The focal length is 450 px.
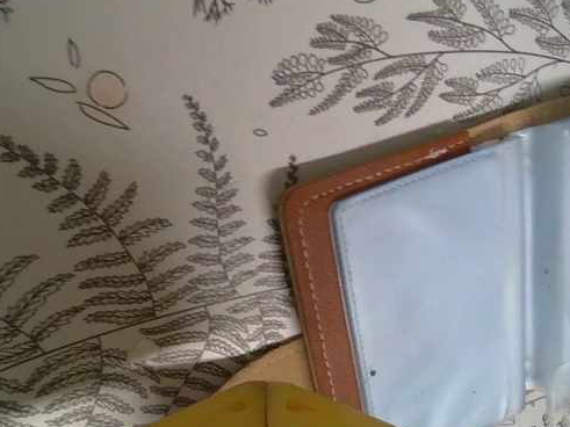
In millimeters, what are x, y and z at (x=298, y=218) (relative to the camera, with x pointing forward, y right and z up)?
(106, 3, -1)

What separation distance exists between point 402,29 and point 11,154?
0.303 feet

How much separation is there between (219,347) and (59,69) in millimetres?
72

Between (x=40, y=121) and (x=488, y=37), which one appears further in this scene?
(x=488, y=37)

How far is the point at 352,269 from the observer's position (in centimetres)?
11.4

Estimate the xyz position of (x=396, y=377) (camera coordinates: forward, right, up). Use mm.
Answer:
(127, 31, -46)

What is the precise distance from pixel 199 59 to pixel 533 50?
0.098 m

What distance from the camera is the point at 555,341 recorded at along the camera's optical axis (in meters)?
0.150

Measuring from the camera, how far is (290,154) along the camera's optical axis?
0.108 metres

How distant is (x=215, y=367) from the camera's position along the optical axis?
112 millimetres

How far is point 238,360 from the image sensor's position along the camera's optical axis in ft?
0.375

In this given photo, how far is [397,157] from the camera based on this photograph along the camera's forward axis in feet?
0.381

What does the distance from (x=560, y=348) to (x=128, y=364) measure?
0.451 feet

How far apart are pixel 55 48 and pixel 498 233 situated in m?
0.117

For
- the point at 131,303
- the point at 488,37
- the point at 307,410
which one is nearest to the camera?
the point at 307,410

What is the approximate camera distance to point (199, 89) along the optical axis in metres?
0.096

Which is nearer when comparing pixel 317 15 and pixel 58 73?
pixel 58 73

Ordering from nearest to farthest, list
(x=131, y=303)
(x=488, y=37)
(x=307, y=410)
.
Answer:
(x=307, y=410) < (x=131, y=303) < (x=488, y=37)

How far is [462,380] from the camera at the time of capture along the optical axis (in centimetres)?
13.6

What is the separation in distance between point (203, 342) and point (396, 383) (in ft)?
0.187

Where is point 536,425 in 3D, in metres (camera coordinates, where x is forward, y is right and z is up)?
(0.182, 0.101, -0.085)

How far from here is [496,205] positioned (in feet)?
0.411
